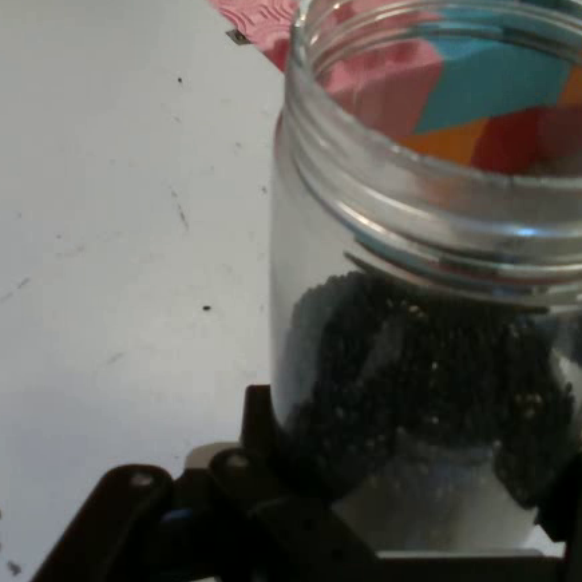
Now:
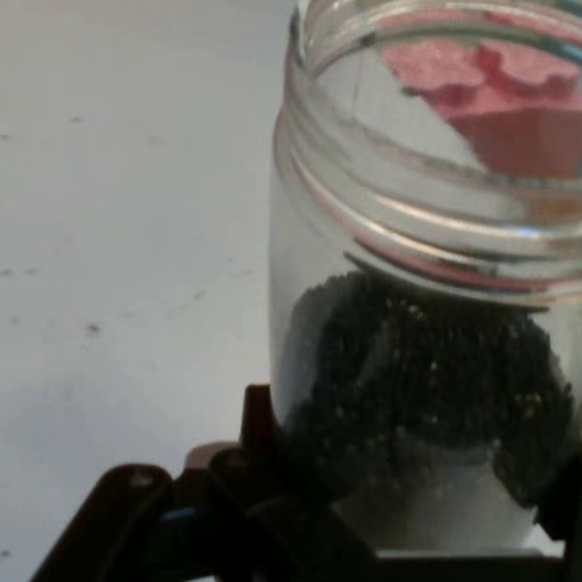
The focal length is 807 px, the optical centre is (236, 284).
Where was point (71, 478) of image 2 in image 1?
out of view
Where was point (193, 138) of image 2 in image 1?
[1, 103]
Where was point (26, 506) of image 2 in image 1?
out of view
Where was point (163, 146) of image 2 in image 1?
out of view
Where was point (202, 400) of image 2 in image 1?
[38, 406]
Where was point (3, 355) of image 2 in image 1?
out of view
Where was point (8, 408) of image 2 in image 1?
out of view
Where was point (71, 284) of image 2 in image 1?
out of view
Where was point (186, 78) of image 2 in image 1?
out of view
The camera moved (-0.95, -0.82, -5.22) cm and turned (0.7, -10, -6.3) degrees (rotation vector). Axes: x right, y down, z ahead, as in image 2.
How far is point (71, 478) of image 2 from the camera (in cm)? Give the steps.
Same point in image 1: out of view, so can't triangulate
Depth by eye ≈ 32.0 cm
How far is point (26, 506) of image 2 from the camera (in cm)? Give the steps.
Same point in image 1: out of view, so can't triangulate
Depth by eye ≈ 31.1 cm
